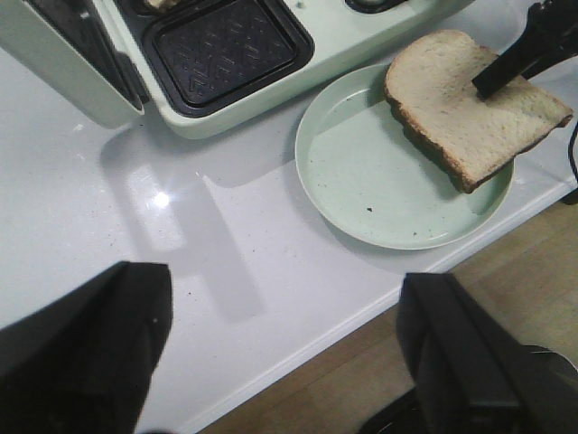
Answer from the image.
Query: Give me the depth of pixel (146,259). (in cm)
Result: 38.7 centimetres.
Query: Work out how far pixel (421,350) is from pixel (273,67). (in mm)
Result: 332 millimetres.
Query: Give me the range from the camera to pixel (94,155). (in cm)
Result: 43.4 centimetres.
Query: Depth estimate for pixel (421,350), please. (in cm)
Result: 9.4 centimetres.
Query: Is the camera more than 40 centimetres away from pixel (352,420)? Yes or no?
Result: Yes.
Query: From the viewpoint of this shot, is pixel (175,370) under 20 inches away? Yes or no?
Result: Yes.
